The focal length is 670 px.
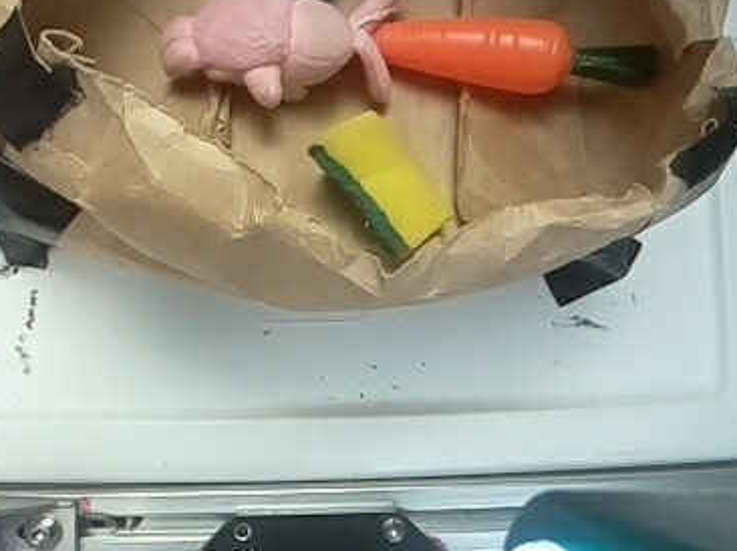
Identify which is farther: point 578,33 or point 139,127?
point 578,33

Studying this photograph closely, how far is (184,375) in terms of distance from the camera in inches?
10.71

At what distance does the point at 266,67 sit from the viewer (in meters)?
0.263

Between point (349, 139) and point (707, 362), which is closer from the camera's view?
point (349, 139)

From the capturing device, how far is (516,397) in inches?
11.60

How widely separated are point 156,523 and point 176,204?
163mm

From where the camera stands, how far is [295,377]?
0.918 ft

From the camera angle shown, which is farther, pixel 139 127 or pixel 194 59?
pixel 194 59

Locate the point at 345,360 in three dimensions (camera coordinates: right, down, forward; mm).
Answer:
(-9, 36, 284)

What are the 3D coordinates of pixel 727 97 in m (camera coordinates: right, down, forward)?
(0.094, -0.046, 0.189)

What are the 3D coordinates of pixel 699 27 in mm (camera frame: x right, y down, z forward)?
(99, -74, 216)

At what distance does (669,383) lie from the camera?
307mm

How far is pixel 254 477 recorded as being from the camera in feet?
0.893

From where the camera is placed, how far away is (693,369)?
0.310 m

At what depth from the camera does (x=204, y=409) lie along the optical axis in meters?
0.272

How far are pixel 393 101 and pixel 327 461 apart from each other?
0.159m

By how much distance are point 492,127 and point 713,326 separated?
130 mm

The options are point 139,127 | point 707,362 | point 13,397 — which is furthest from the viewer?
point 707,362

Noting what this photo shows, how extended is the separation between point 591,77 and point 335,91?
0.105 metres

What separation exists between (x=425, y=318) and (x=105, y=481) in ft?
0.503

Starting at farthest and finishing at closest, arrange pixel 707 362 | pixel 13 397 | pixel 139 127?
1. pixel 707 362
2. pixel 13 397
3. pixel 139 127

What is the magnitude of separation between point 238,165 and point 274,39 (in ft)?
0.378

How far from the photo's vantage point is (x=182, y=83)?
0.935 feet
